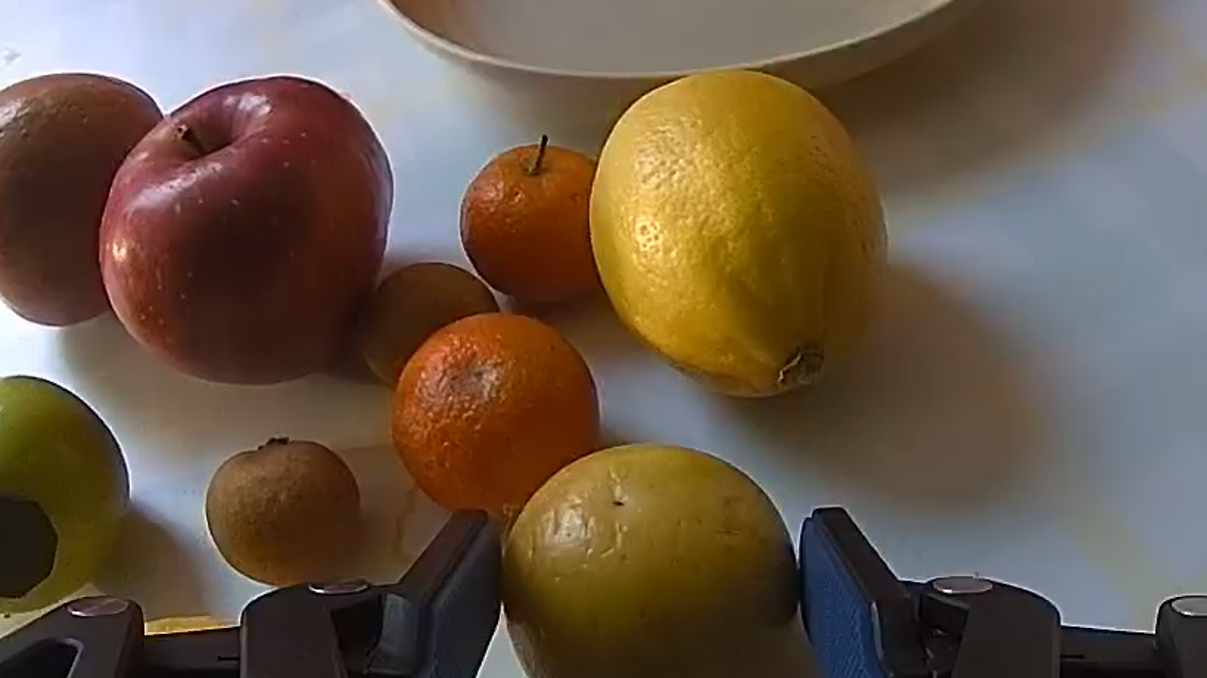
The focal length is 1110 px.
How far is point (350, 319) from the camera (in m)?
0.22
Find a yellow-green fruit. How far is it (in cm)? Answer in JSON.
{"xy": [647, 585], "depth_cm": 12.7}
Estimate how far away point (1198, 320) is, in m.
0.21
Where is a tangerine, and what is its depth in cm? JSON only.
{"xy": [492, 411], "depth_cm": 18.9}
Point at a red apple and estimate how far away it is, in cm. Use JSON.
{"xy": [246, 227], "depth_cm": 19.7}
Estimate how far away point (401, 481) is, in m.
0.21
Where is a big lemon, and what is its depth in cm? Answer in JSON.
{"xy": [740, 232], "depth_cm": 18.1}
